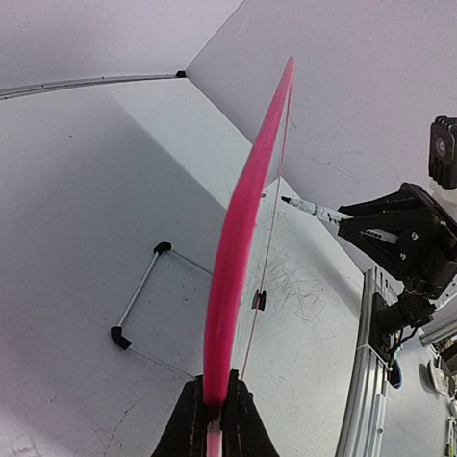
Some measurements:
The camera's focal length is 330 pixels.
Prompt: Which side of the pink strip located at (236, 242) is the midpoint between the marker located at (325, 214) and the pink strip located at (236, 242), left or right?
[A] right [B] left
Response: A

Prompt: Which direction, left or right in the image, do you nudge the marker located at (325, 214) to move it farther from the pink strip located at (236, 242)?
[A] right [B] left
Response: A

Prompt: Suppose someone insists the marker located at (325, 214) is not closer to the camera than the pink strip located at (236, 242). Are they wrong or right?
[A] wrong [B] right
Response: B

